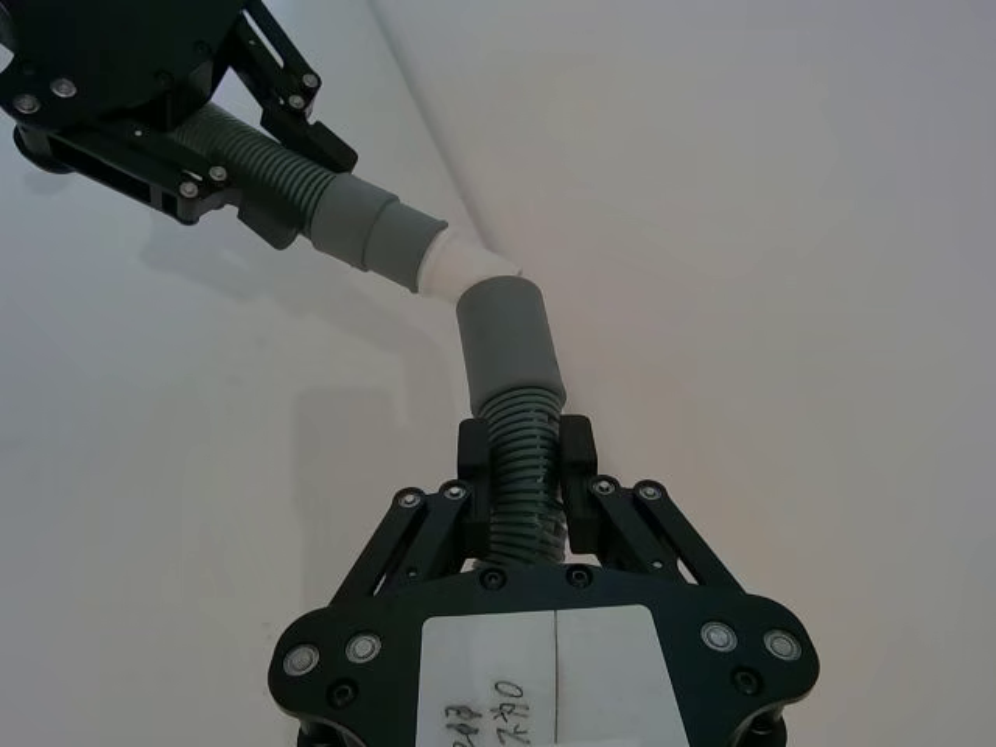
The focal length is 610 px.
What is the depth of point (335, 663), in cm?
9.9
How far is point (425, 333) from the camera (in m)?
0.353
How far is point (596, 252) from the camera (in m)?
0.362
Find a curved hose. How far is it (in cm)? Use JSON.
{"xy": [523, 416], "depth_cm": 16.7}
